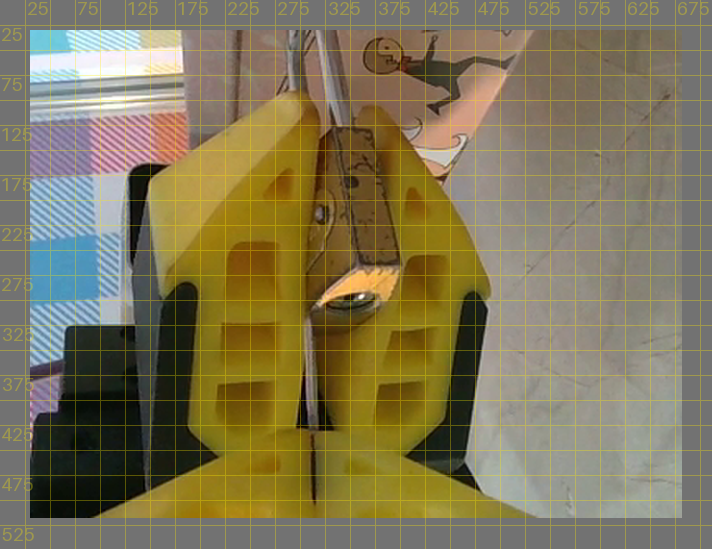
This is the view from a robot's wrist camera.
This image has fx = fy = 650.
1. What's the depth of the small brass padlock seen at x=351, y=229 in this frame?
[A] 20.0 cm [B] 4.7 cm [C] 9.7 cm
[C] 9.7 cm
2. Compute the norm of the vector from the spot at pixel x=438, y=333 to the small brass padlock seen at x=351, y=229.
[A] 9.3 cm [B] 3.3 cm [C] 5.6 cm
[B] 3.3 cm
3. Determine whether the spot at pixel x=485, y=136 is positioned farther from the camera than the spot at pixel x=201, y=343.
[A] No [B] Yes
[B] Yes
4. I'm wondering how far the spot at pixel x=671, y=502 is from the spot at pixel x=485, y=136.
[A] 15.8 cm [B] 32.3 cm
[A] 15.8 cm
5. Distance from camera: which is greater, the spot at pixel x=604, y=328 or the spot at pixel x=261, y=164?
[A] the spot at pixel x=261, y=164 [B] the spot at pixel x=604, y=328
[B] the spot at pixel x=604, y=328
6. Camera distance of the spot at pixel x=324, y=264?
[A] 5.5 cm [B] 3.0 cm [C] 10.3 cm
[C] 10.3 cm
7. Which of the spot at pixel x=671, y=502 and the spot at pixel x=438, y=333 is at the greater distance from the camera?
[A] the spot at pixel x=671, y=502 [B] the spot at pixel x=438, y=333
[A] the spot at pixel x=671, y=502
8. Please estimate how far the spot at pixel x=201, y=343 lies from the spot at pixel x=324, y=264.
2.4 cm.
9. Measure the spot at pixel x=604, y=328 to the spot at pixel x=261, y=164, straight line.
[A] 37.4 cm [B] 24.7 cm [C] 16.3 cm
[C] 16.3 cm
